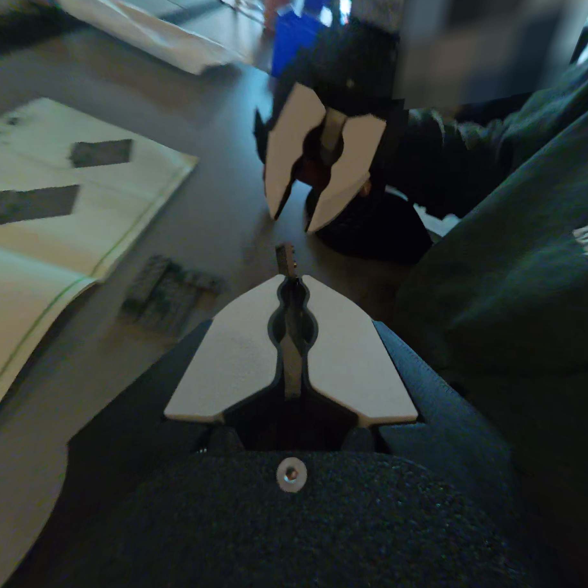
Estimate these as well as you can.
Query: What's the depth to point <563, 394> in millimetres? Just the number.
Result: 141
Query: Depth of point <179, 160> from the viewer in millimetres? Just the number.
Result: 316
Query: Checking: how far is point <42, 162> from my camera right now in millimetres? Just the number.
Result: 253
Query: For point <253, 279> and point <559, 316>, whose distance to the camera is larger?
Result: point <253, 279>
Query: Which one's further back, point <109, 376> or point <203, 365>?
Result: point <109, 376>
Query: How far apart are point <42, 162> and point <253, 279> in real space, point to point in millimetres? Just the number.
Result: 230
